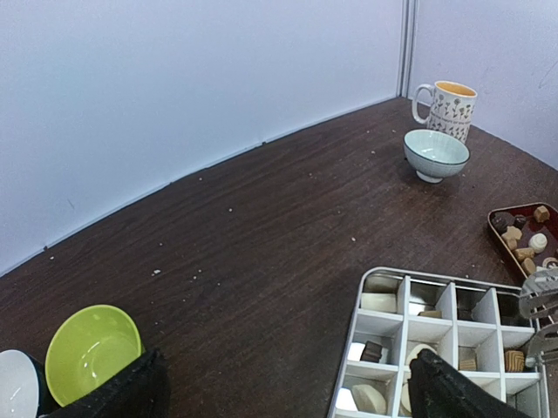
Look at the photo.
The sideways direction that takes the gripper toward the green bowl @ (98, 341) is left.
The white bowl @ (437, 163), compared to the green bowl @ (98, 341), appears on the right side in the image.
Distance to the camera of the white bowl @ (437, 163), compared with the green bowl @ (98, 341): farther.
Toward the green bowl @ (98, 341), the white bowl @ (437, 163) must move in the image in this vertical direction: down.
